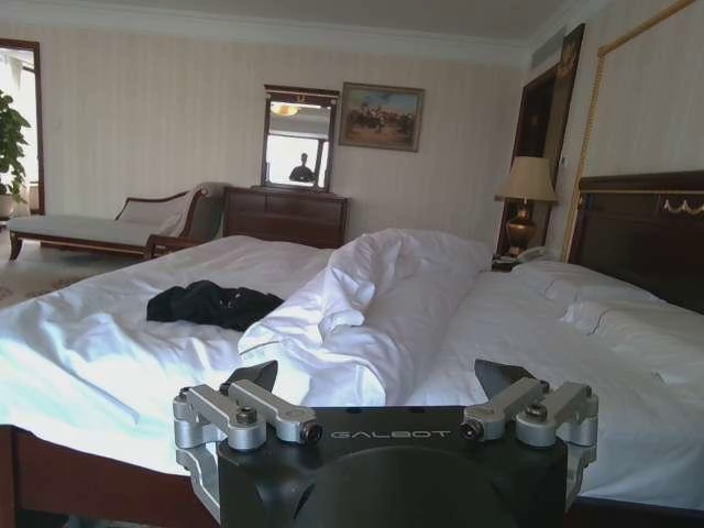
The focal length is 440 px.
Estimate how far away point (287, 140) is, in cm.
425.8
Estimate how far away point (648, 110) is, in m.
2.10
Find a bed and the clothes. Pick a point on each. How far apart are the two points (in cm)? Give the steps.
Bed: at (528, 329), depth ≈ 147.0 cm
Clothes: at (213, 304), depth ≈ 114.4 cm
Gap across the image ≈ 97.0 cm
Depth gap = 147.0 − 114.4 = 32.6 cm
Total distance = √(gap across the image² + depth gap²) = √(97.0² + 32.6²) = 102.3 cm
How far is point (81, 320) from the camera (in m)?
1.02
